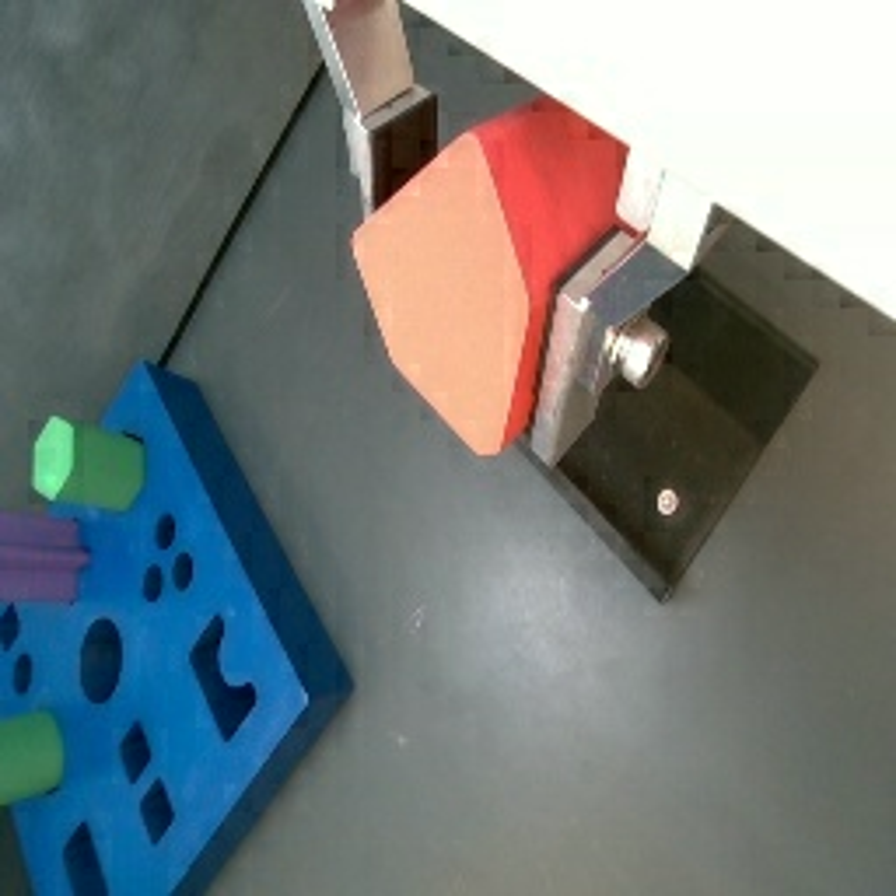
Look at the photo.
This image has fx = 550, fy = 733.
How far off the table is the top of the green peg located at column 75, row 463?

It reaches 4 inches.

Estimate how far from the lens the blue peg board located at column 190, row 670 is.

I'd say 13 inches.

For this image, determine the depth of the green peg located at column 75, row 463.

Depth: 13 inches.

